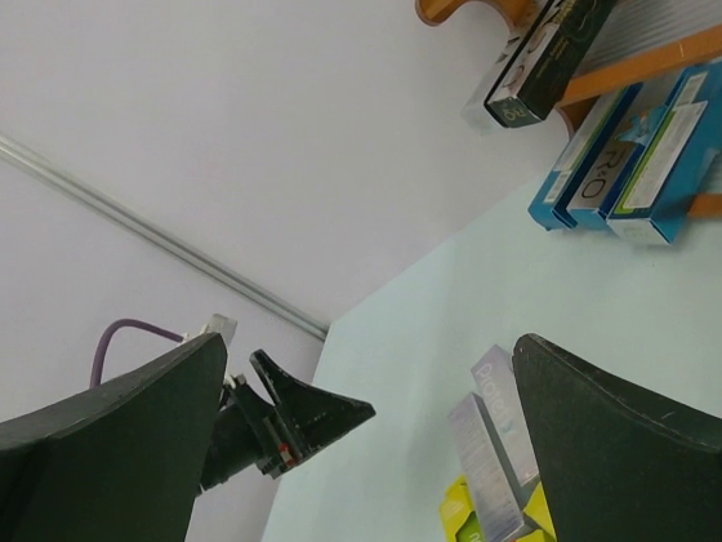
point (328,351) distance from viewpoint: 43.0 inches.
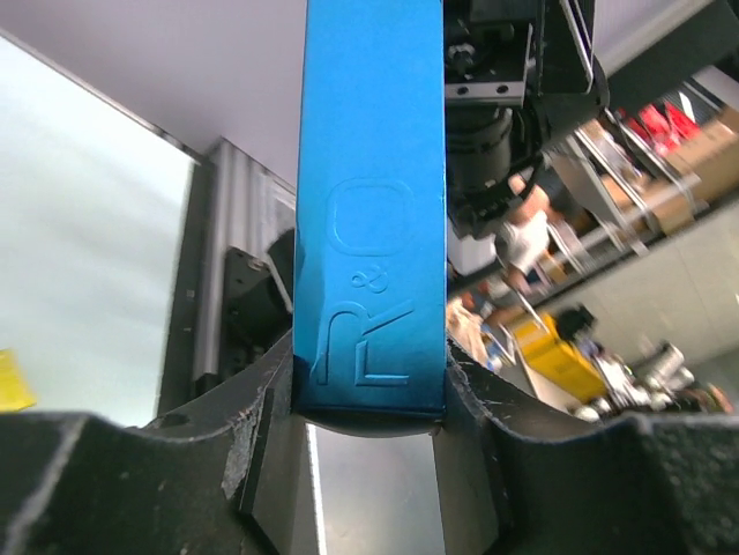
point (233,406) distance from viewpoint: 3.2 inches.
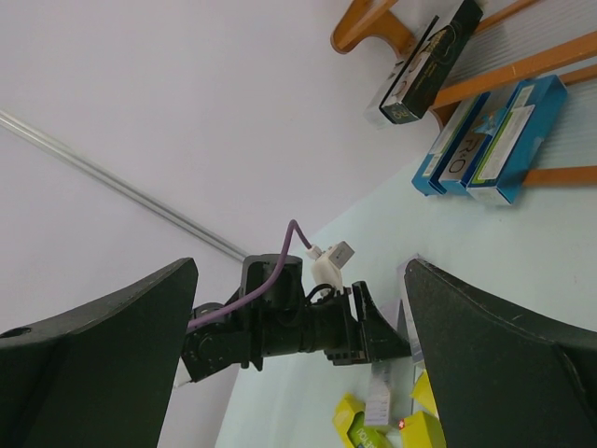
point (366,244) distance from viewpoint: 29.9 inches.
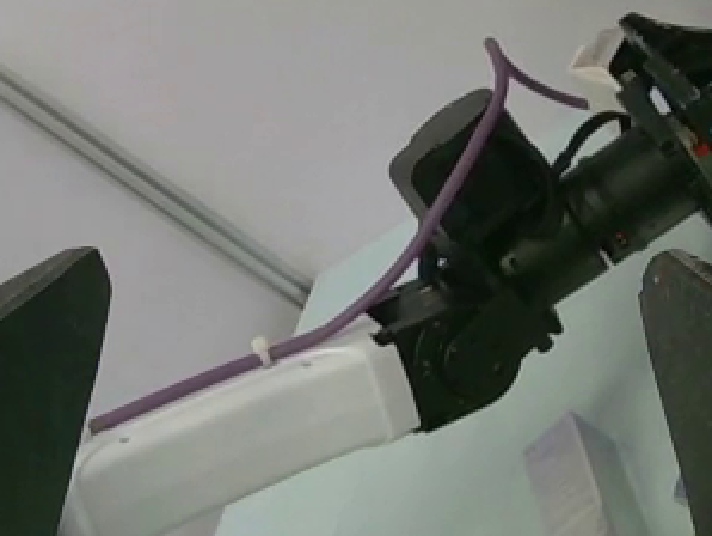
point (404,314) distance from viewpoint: 18.1 inches.
